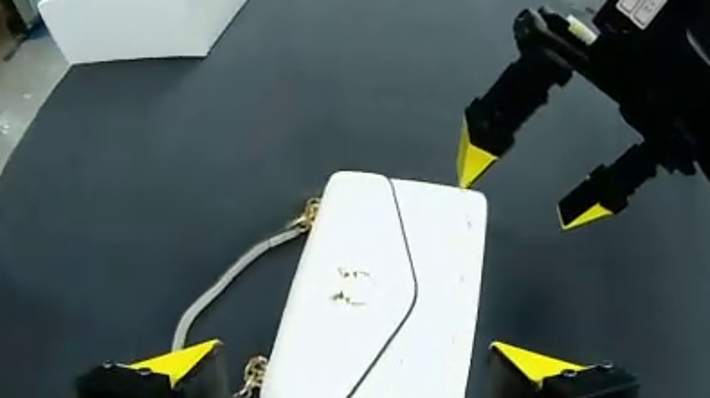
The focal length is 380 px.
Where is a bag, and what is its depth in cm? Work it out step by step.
Position in the image: (384, 305)
Edge pixels: (292, 286), (474, 326)
Apparent size = √((474 − 292)² + (326 − 286)²) = 186 px
Physical size ≈ 13.2 cm
Depth = focal length × physical size / apparent size = 380 × 13.2 / 186 = 27.0 cm
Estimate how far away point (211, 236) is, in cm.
34.3
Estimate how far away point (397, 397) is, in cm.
22.4
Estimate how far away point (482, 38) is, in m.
0.50
